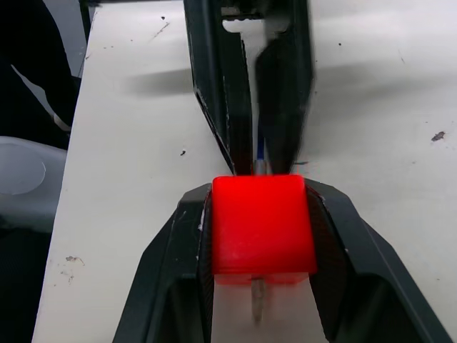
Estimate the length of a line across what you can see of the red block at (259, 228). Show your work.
Real span ≈ 2.7 cm
Opposite edges: (212, 229), (310, 228)
Span in pixels = √((310 − 212)² + (229 − 228)²) = 98 px
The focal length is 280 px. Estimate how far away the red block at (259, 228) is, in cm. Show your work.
Depth = focal length × real span / span in pixels = 280 × 2.7 / 98 = 7.7 cm
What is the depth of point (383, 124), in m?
0.126
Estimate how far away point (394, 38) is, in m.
0.152
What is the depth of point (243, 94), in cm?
8.8
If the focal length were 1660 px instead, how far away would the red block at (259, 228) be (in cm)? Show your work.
Depth = focal length × real span / span in pixels = 1660 × 2.7 / 98 = 45.7 cm
